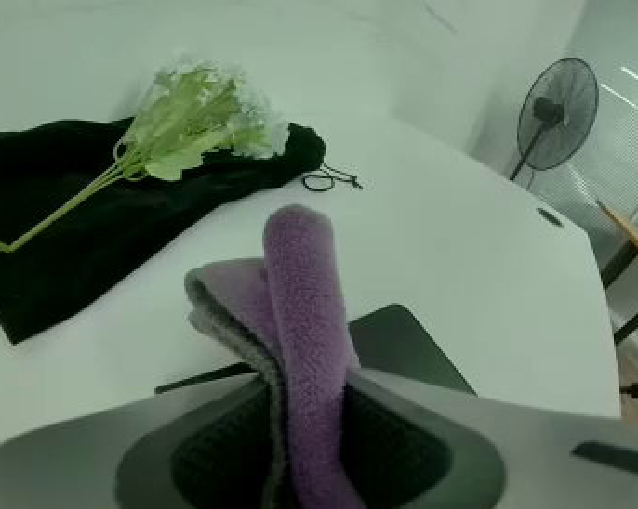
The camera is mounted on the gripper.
**the camera and pixel (153, 309) more than 230 millimetres apart?
1: Yes
2: No**
2

**Which is further off, the folded purple fleecy cloth at (305, 292) or the notebook at (412, 340)?
1: the notebook
2: the folded purple fleecy cloth**
1

**Is pixel (168, 463) in front of pixel (248, 385), as seen from the camera?
1: Yes
2: No**
1

**Depth of pixel (270, 337) from the viewer?
1: 100 millimetres
2: 54 millimetres**
1

